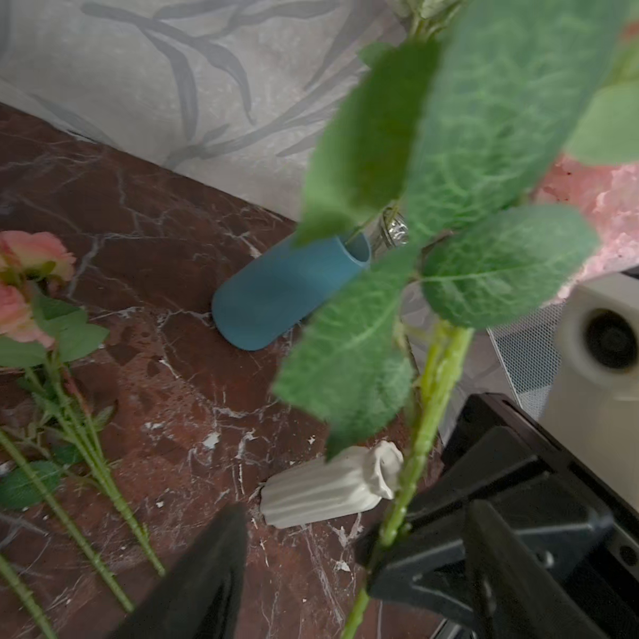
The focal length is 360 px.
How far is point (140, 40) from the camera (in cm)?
39.8
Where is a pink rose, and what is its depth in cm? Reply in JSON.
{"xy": [7, 256], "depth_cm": 28.9}
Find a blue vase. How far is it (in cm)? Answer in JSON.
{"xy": [284, 285], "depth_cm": 41.3}
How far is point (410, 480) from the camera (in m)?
0.105
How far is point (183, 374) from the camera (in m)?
0.419
